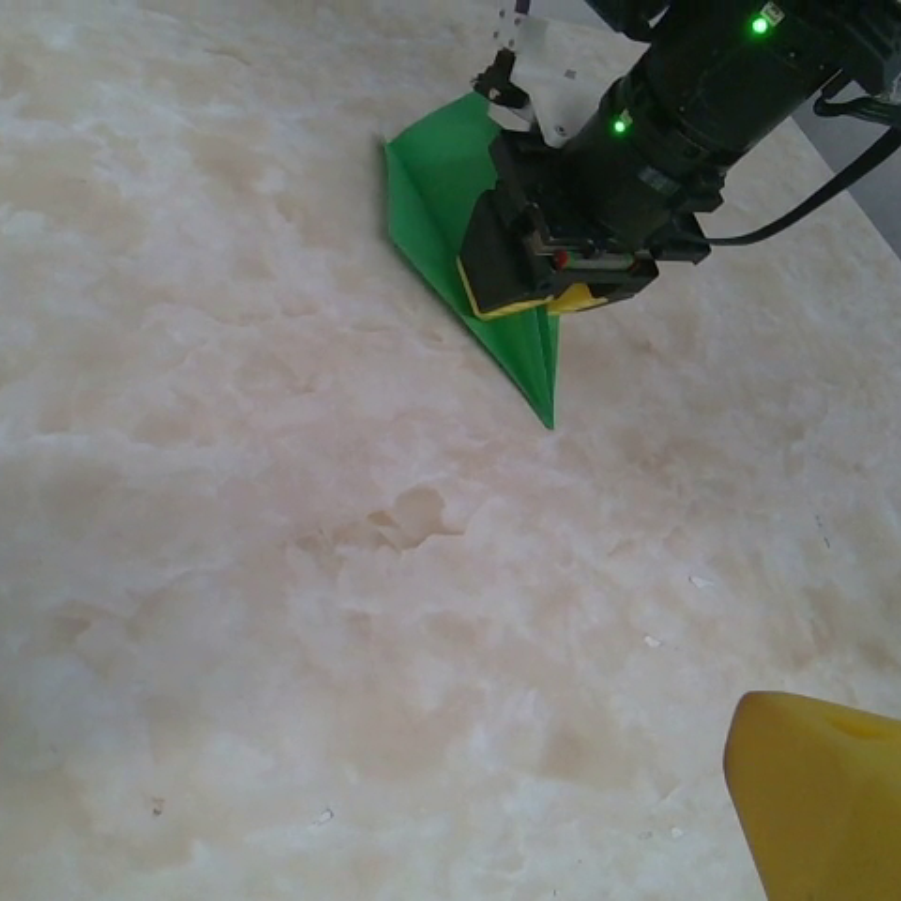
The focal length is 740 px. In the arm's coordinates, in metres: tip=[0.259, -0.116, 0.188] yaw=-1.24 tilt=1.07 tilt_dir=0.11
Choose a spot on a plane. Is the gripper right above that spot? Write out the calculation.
Plane: pixel (430, 179)
Spot straight below the gripper: (144, 846)
Error right in the image ≈ 0.102 m
Error up in the image ≈ 0.343 m
Image right, in the arm's axes = (cos(yaw), sin(yaw)) = (cos(-1.24), sin(-1.24)) = (0.325, -0.946)
Image up, in the arm's axes = (-sin(yaw), cos(yaw)) = (0.946, 0.325)
Move = error right × image right + error up × image up = 0.102 × (0.325, -0.946) + 0.343 × (0.946, 0.325) = (0.358, 0.015) m
Target = tip + move = (0.259, -0.116) + (0.358, 0.015) = (0.617, -0.101) m
Distance to move = √(0.358² + 0.015²) = 0.358 m
Lined up (within 0.02 m)? 0.358 ≥ 0.02, so no
